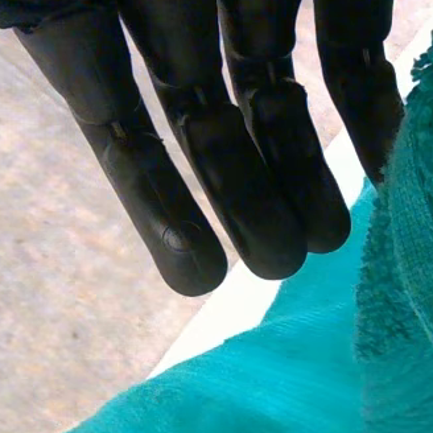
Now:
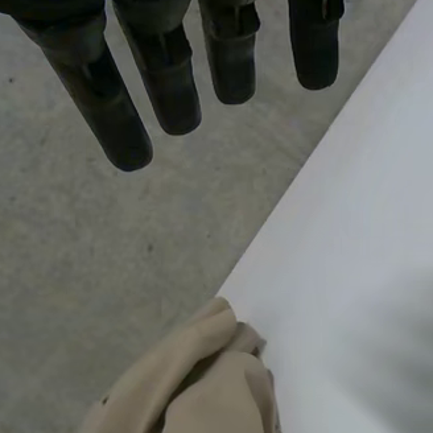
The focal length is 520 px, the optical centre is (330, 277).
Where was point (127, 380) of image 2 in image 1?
out of view
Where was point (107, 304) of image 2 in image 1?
[19, 394]
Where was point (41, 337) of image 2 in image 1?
out of view
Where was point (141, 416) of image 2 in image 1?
out of view
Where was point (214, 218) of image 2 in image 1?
[146, 307]
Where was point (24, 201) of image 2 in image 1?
out of view
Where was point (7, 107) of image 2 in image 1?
out of view
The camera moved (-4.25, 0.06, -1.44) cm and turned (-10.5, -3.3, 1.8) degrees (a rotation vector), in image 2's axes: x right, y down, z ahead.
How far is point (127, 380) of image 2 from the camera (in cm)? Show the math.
In image 1: out of view, so can't triangulate
Estimated depth ≈ 37.6 cm
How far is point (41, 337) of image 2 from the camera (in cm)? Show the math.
In image 1: out of view, so can't triangulate
Estimated depth ≈ 60.4 cm
